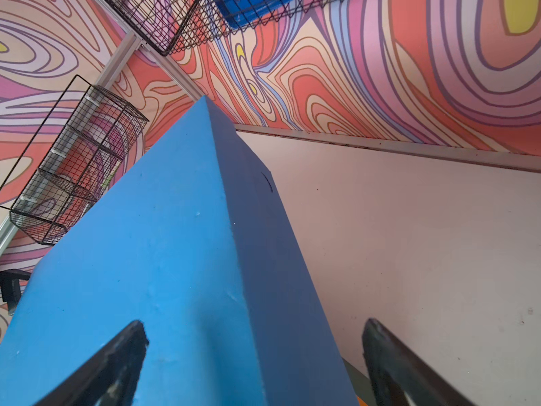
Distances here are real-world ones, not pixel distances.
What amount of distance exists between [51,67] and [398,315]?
0.897 meters

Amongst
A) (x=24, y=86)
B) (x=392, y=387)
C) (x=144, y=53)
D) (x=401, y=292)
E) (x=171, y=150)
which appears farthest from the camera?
(x=144, y=53)

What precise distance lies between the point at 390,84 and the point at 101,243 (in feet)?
1.538

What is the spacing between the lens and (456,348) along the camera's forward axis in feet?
1.054

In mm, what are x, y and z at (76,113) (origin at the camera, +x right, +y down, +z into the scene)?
(-513, -221, 566)

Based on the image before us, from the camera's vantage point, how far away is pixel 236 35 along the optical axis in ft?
1.587

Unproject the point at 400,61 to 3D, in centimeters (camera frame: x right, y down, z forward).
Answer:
(19.6, -20.2, 35.8)

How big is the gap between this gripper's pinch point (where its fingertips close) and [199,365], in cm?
3.0

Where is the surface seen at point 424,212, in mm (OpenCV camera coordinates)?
(265, 15, 411)

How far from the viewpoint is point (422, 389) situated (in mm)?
66

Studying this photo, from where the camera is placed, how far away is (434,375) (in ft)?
0.224

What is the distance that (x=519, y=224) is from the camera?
34.5 cm

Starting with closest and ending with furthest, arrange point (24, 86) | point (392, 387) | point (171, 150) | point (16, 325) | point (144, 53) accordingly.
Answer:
1. point (392, 387)
2. point (171, 150)
3. point (16, 325)
4. point (24, 86)
5. point (144, 53)

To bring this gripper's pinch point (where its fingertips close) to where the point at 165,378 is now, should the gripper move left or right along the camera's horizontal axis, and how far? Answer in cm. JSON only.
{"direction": "left", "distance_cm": 4.4}

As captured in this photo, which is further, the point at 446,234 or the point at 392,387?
the point at 446,234

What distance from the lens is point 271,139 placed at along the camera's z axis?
70.2 centimetres

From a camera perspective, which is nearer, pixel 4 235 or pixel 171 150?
pixel 171 150

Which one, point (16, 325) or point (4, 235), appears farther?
point (4, 235)

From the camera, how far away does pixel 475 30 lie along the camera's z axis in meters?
0.285

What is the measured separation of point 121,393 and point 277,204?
140mm

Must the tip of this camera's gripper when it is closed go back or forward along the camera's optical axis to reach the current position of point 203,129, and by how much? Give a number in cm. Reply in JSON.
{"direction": "forward", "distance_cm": 8.6}

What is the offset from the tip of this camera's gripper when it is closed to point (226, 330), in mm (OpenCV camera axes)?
(-14, 1, 2)

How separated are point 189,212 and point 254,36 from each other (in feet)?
1.483

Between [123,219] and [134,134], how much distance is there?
60.4cm

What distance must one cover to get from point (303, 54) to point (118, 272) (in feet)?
1.482

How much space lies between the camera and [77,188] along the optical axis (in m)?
0.602

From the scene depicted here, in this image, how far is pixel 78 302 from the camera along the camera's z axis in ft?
0.616
